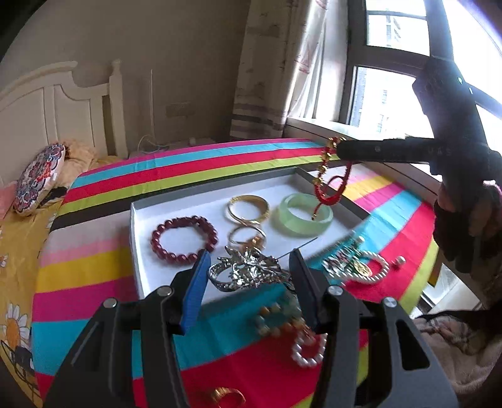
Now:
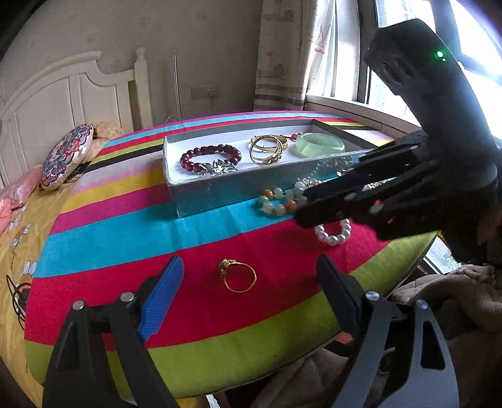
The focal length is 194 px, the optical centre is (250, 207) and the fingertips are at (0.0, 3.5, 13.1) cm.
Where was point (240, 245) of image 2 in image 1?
[226, 369]
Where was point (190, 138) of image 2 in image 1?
[161, 202]
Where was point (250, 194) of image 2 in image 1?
[231, 305]
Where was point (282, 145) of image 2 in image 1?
[263, 215]
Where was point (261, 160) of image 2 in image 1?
[241, 244]
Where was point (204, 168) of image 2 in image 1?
[177, 261]
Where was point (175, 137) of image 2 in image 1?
[144, 201]
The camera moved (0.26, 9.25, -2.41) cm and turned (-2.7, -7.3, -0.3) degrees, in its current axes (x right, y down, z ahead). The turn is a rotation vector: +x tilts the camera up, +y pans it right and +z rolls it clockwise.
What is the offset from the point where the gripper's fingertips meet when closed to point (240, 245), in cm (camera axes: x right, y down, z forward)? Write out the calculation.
Match in image 1: (226, 369)
Lens distortion: too large to triangulate
Depth: about 14.2 cm
Right of the camera = (x - centre x) * depth / focal length = (240 - 250) * 14.2 / 194 = -0.7 cm
Down from the camera = (y - centre y) * depth / focal length = (245 - 207) * 14.2 / 194 = 2.8 cm
From the fingertips = (right, down, depth) - fingertips = (-0.7, 2.8, 14.2) - (0.0, 3.5, 13.1) = (-0.7, -0.7, 1.1) cm
Between the fingers? maybe
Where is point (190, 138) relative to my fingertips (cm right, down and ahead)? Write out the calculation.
Match in image 1: (161, 202)
Lens distortion: too large to triangulate
Depth: about 29.0 cm
Right of the camera: about -9.6 cm
Down from the camera: about -11.1 cm
From the fingertips = (right, down, depth) - fingertips = (-9.6, -11.1, 29.0) - (0.0, 3.5, 13.1) = (-9.6, -14.6, 15.9) cm
Between the fingers? no
